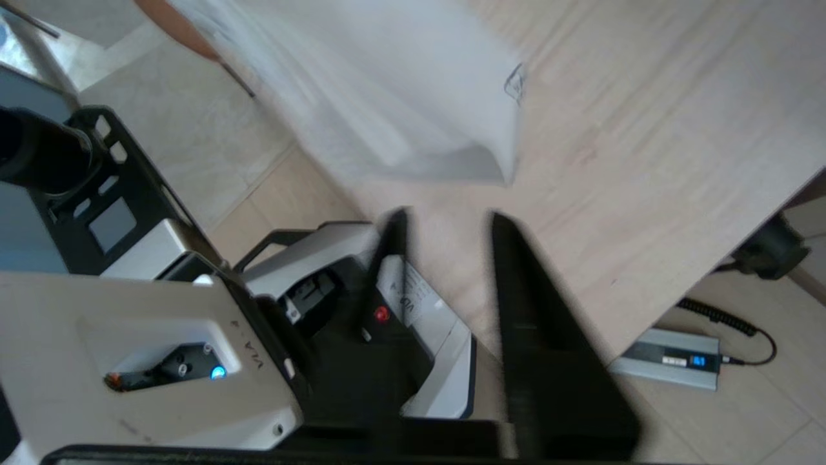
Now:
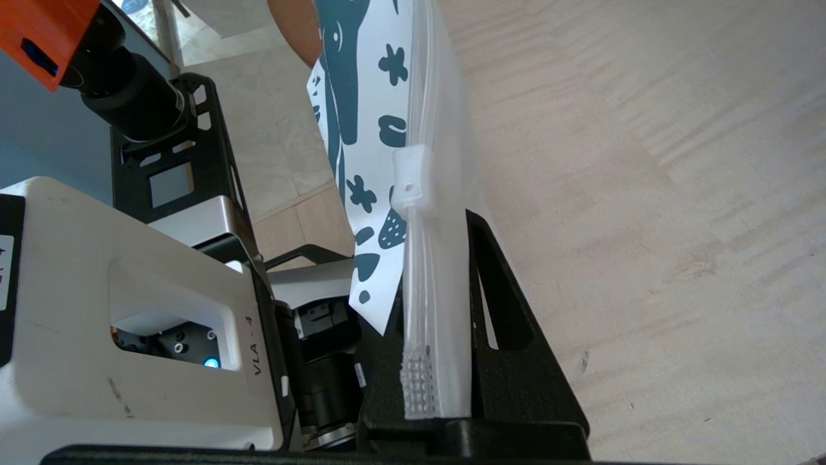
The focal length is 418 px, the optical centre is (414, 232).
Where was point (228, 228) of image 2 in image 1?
[184, 248]
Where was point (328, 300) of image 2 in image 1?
[312, 275]
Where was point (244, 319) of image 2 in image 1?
[230, 325]
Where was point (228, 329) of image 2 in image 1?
[218, 338]
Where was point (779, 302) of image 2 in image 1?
[652, 164]
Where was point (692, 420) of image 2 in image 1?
[604, 285]
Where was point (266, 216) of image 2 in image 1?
[225, 216]
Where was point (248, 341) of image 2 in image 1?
[241, 342]
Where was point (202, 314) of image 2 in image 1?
[190, 334]
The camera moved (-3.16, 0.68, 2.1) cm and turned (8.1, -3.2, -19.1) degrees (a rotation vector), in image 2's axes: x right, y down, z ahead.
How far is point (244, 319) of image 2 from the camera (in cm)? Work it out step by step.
Match in image 1: (230, 325)
Lens distortion: small
Corrected for the turn = (230, 325) rotated by (-8.1, 3.2, 19.1) degrees = (222, 322)
Shift in x = 222 - 244 = -22 px
Pixels from centre = 222 - 414 = -192 px
Depth = (focal length · move right - pixels from centre · move ahead) / shift = (418 · (-3.16) - (-192) · 2.1) / (-22) = (-1320.88 - (-403.2)) / (-22) = -917.68 / (-22) = 41.7 cm
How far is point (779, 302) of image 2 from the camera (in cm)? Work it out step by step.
Match in image 1: (652, 164)
Lens distortion: small
Corrected for the turn = (652, 164) rotated by (-8.1, 3.2, 19.1) degrees = (683, 309)
Shift in x = 683 - 779 = -96 px
Pixels from centre = 683 - 414 = 269 px
Depth = (focal length · move right - pixels from centre · move ahead) / shift = (418 · (-3.16) - 269 · 2.1) / (-96) = (-1320.88 - 564.9) / (-96) = -1885.78 / (-96) = 19.6 cm
